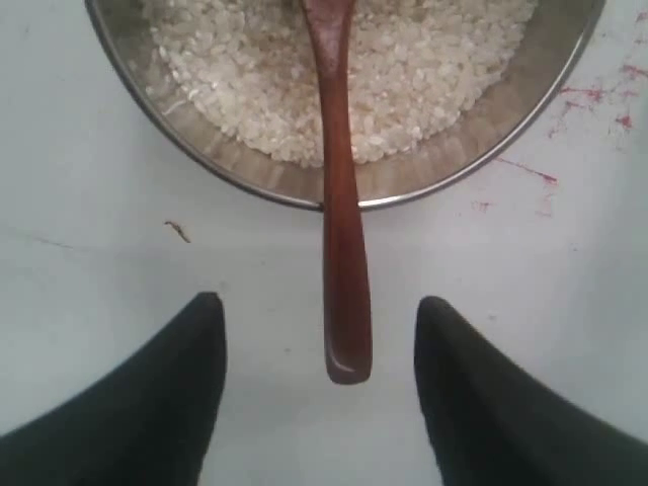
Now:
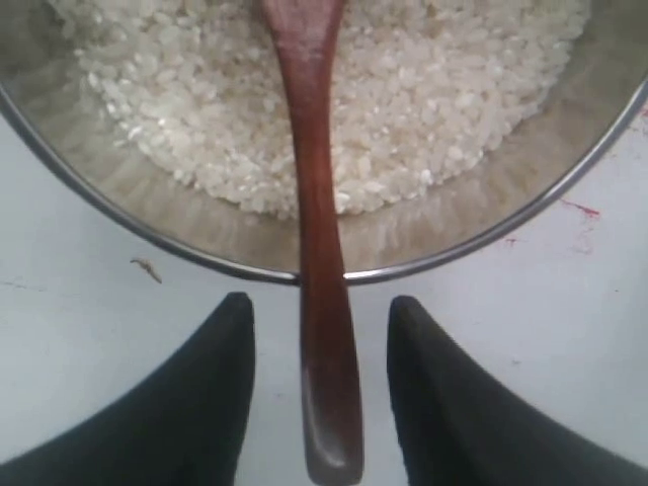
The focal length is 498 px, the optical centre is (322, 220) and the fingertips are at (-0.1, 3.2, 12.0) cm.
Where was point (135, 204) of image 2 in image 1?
[197, 145]
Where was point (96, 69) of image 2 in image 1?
[165, 43]
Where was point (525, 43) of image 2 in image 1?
[490, 25]
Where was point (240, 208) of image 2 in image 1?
[271, 157]
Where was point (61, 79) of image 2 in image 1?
[134, 52]
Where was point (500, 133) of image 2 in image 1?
[473, 96]
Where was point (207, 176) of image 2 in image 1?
[246, 130]
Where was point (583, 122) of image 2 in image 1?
[534, 82]
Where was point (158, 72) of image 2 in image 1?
[212, 46]
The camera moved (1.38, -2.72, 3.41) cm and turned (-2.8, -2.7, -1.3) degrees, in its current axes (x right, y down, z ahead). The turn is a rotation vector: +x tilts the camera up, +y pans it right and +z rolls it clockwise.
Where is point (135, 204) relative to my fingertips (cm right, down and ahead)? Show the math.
In image 1: (197, 145)
Lens distortion: small
Corrected for the turn = (197, 145) rotated by (2.8, 2.7, 1.3) degrees = (223, 118)
Shift in x = 223 - 135 = 88 px
Pixels from centre = 223 - 322 = -99 px
Depth = (focal length · move right - pixels from centre · move ahead) / shift = (498 · 1.38 - (-99) · 3.41) / 88 = (687.24 - (-337.59)) / 88 = 1024.83 / 88 = 11.6 cm
Right of the camera = (x - centre x) · depth / focal length = (135 - 322) · 11.6 / 498 = -4.4 cm
Down from the camera = (y - centre y) · depth / focal length = (204 - 220) · 11.6 / 498 = -0.4 cm
From the fingertips = (right, down, depth) - fingertips = (-4.4, -0.4, 11.6) - (-0.1, 3.2, 12.0) = (-4.3, -3.6, -0.4) cm
Between the fingers? no
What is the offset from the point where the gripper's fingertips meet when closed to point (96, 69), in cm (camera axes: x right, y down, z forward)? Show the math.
In image 1: (165, 43)
Lens distortion: small
Corrected for the turn = (165, 43) rotated by (2.8, 2.7, 1.3) degrees = (192, 14)
Shift in x = 192 - 96 = 96 px
Pixels from centre = 192 - 322 = -130 px
Depth = (focal length · move right - pixels from centre · move ahead) / shift = (498 · 1.38 - (-130) · 3.41) / 96 = (687.24 - (-443.3)) / 96 = 1130.54 / 96 = 11.8 cm
Right of the camera = (x - centre x) · depth / focal length = (96 - 322) · 11.8 / 498 = -5.4 cm
Down from the camera = (y - centre y) · depth / focal length = (69 - 220) · 11.8 / 498 = -3.6 cm
From the fingertips = (right, down, depth) - fingertips = (-5.4, -3.6, 11.8) - (-0.1, 3.2, 12.0) = (-5.3, -6.8, -0.2) cm
Between the fingers? no
